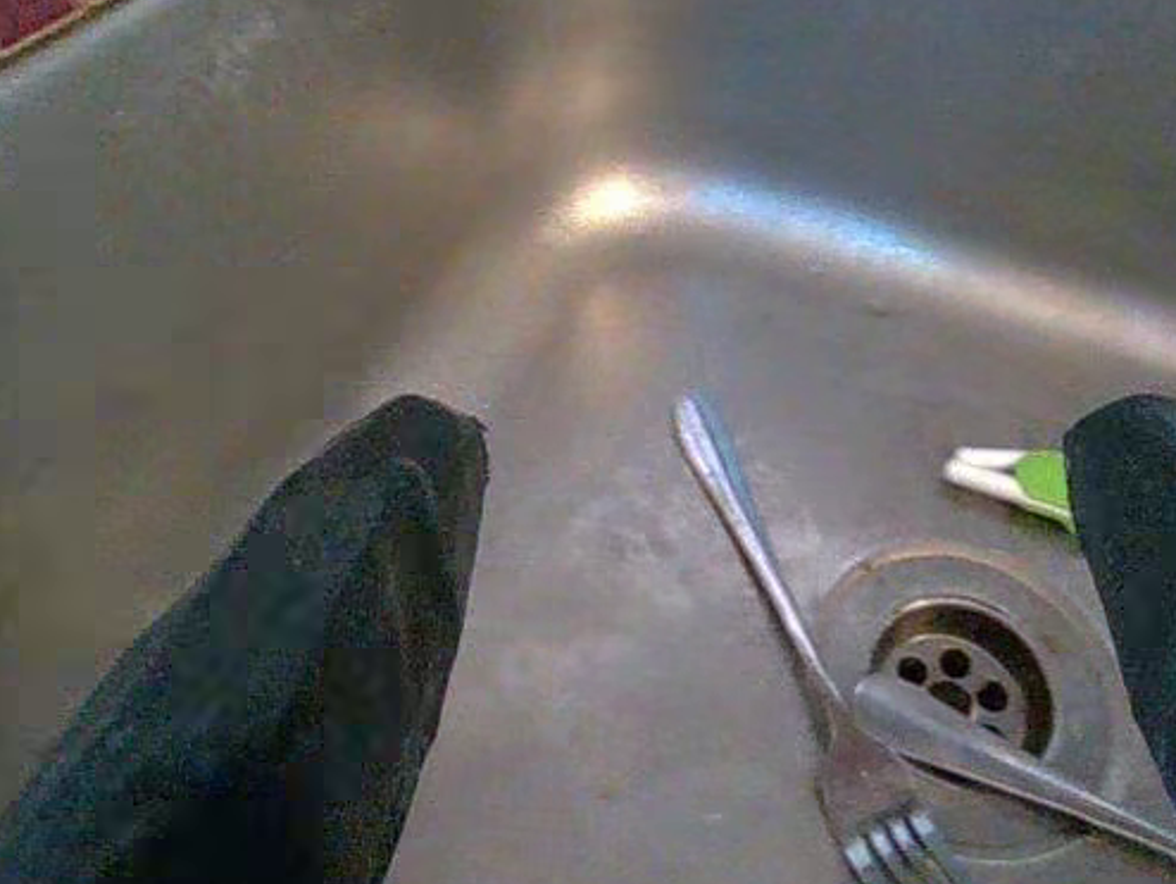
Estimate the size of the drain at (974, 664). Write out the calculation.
True size ≈ 4.8 cm
Opposite edges: (894, 620), (1053, 707)
Apparent size = √((1053 - 894)² + (707 - 620)²) = 181 px
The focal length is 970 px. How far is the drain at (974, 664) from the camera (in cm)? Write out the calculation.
Depth = focal length · true size / apparent size = 970 · 4.8 / 181 = 25.7 cm
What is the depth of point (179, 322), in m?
0.198
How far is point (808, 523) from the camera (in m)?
0.286
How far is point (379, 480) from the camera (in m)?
0.078
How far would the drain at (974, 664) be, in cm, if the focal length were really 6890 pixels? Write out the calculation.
Depth = focal length · true size / apparent size = 6890 · 4.8 / 181 = 182.7 cm
